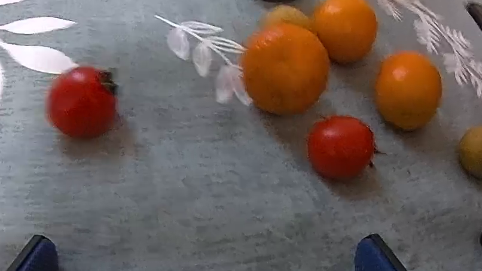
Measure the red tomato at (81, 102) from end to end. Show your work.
True size ≈ 2.8 cm
Opposite edges: (81, 66), (81, 137)
Size in pixels = 137 − 66 = 71 px
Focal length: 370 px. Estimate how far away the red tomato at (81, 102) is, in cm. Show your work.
Distance = focal length × true size / size in pixels = 370 × 2.8 / 71 = 14.6 cm
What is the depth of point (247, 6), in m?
0.217
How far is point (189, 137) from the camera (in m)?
0.152
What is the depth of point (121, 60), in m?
0.176
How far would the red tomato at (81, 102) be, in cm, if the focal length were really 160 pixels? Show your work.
Distance = focal length × true size / size in pixels = 160 × 2.8 / 71 = 6.3 cm
